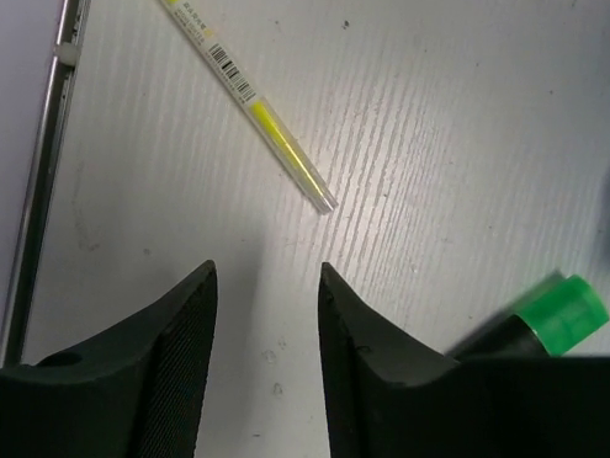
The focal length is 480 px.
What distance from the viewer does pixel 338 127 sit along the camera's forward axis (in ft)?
0.660

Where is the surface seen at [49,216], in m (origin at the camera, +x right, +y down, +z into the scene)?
(-0.102, -0.005, 0.188)

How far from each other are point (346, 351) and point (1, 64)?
17.6 centimetres

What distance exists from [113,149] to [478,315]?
172mm

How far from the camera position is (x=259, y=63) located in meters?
0.194

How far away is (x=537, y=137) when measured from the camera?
0.214 m

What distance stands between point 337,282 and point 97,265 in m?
0.113

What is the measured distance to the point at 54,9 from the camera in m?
0.178

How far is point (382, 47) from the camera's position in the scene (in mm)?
200

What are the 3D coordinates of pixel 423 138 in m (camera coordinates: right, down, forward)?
(0.050, -0.039, 0.207)

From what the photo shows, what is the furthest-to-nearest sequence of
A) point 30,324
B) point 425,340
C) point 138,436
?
1. point 425,340
2. point 30,324
3. point 138,436

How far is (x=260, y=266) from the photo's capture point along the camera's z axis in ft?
0.665

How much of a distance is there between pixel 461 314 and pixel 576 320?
4.7 centimetres

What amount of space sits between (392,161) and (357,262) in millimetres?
45

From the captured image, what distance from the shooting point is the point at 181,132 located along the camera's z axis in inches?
7.58

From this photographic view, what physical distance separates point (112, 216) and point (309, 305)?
0.090 m

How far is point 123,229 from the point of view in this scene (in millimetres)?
193

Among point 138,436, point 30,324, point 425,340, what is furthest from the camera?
point 425,340

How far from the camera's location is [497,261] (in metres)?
0.217

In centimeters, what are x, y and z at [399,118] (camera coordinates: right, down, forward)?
(4.0, -4.7, 20.4)

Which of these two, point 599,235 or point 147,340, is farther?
point 599,235

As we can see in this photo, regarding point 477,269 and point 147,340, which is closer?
point 147,340

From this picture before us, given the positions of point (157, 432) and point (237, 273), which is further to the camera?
point (237, 273)
